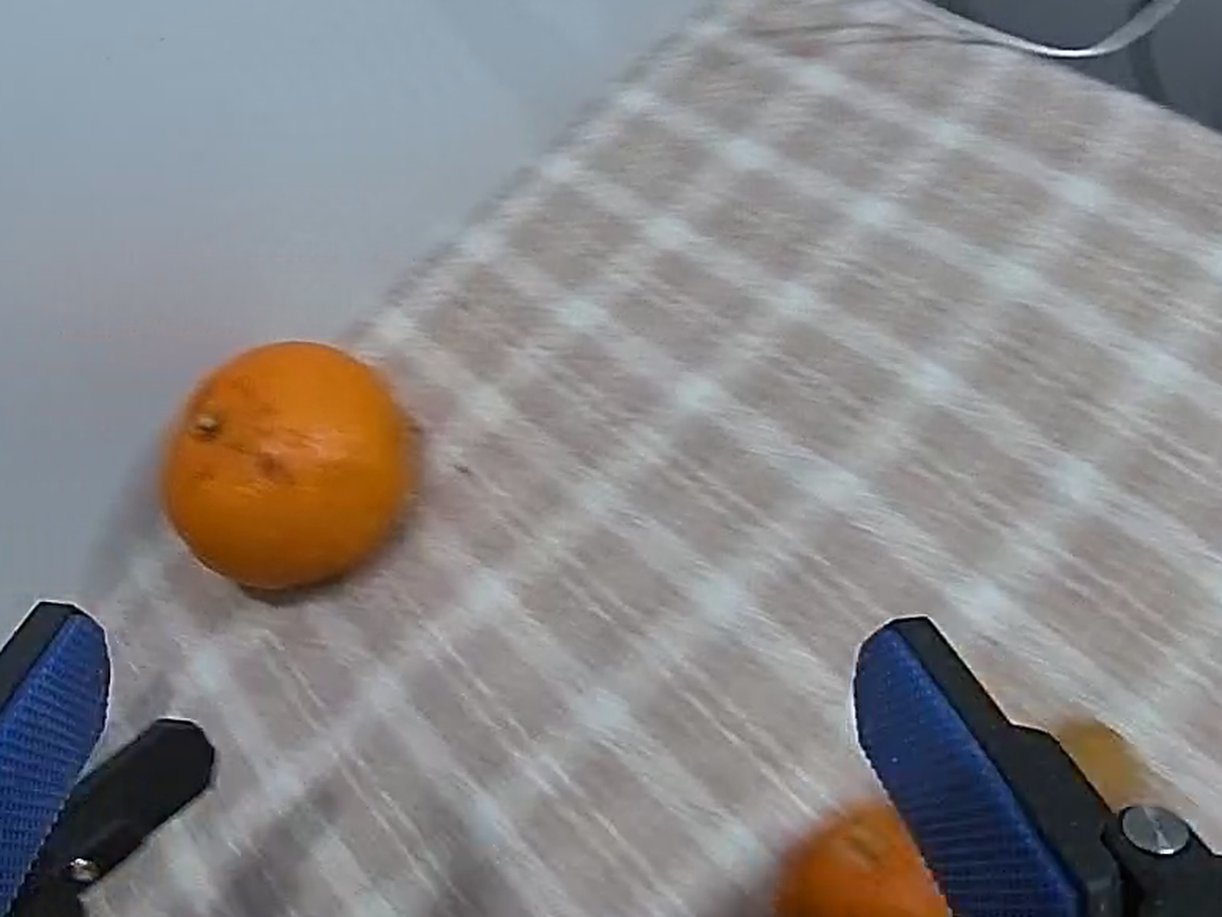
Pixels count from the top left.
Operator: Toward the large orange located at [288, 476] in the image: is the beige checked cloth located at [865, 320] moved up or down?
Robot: Down.
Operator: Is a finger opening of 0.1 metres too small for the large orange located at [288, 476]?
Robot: No.
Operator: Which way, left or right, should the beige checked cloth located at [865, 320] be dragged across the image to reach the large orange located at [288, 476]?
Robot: Left.
